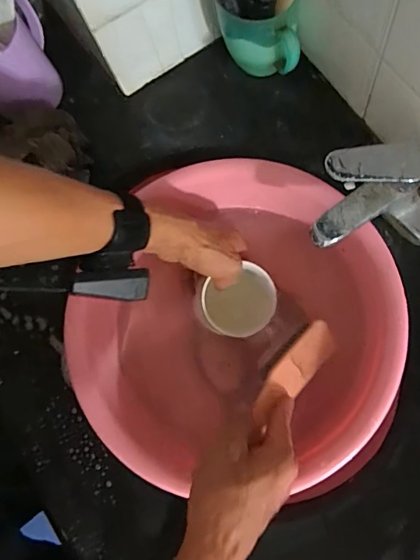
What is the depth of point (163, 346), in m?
0.448
